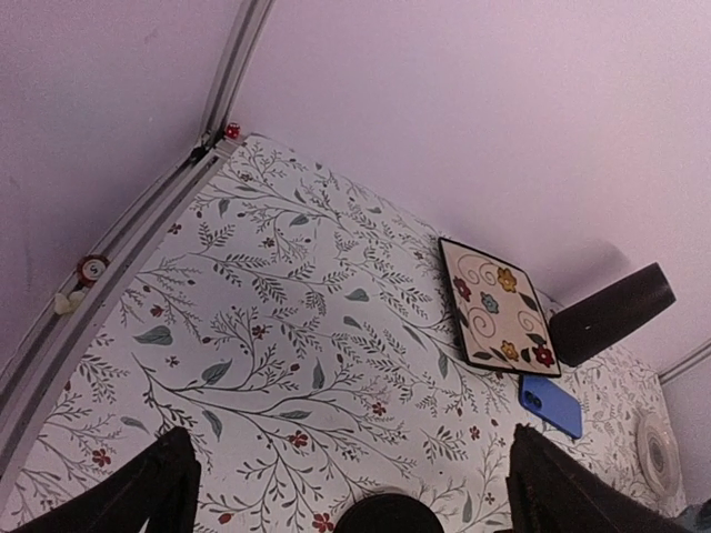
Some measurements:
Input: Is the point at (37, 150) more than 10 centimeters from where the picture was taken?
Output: yep
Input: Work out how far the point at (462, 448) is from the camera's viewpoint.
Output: 36.6 centimeters
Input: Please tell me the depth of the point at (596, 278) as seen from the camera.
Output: 61.0 centimeters
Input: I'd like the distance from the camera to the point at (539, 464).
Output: 7.5 centimeters
